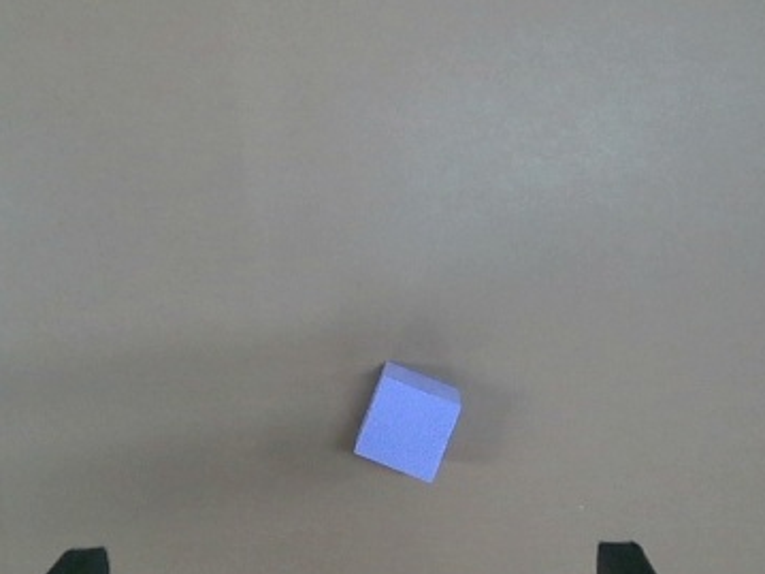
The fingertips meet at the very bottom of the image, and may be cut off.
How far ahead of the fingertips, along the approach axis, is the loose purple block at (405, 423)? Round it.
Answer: 41 cm
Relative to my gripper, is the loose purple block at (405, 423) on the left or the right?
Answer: right
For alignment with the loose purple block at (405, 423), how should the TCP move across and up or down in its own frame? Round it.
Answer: 1 cm right; 10 cm down
